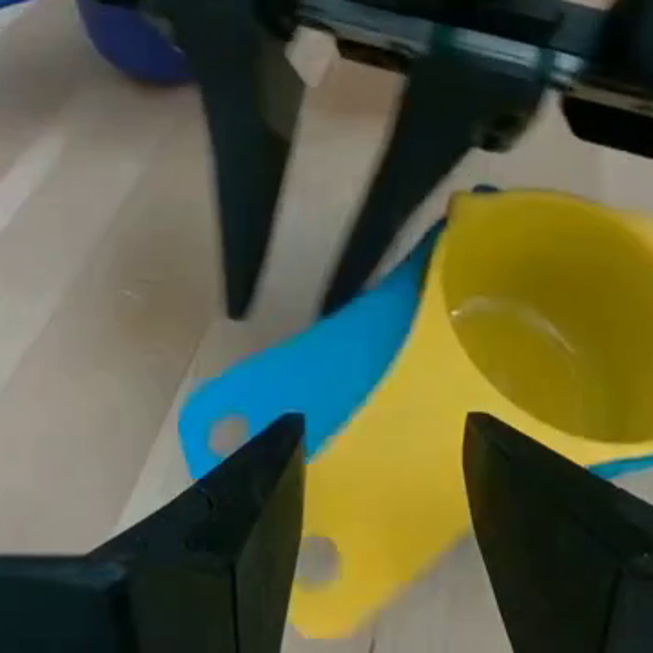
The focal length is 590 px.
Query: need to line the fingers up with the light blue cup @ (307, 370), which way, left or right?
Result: left
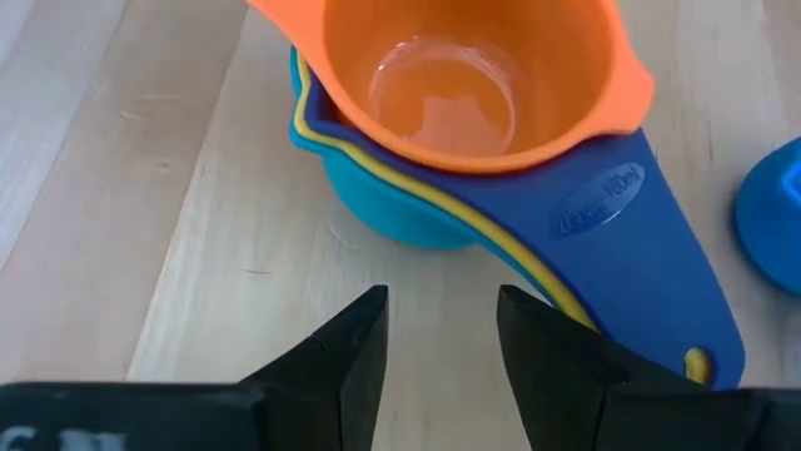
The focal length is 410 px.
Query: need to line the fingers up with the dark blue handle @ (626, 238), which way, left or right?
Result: right
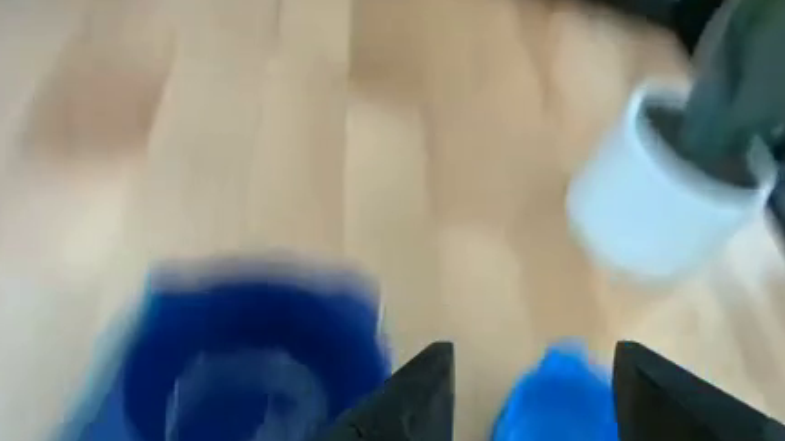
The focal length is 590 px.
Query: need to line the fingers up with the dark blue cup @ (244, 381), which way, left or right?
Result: left
